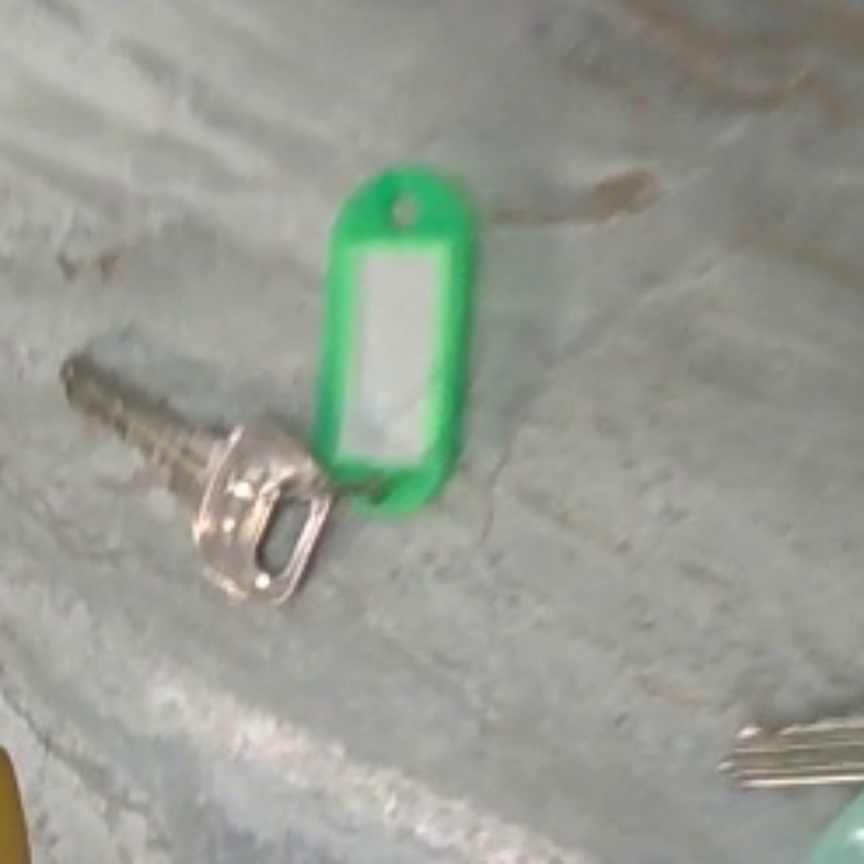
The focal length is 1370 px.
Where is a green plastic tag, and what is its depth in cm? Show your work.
Pixel: (404, 250)
Edges: (380, 512), (411, 167)
Apparent size = sqrt((411 - 380)**2 + (512 - 167)**2) = 346 px
Actual size ~ 4.9 cm
Depth = focal length * actual size / apparent size = 1370 * 4.9 / 346 = 19.4 cm
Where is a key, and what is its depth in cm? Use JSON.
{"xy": [253, 487], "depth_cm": 20.1}
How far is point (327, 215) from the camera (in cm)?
20.2
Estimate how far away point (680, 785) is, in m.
0.176
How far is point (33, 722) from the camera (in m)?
0.217
